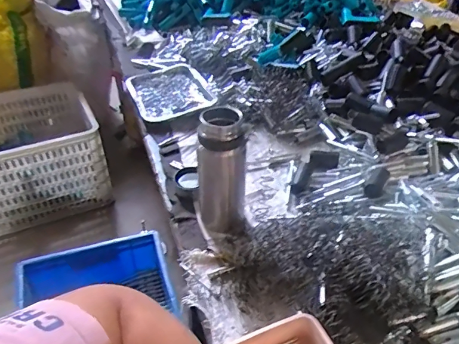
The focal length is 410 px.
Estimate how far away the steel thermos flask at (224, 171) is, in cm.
67.5
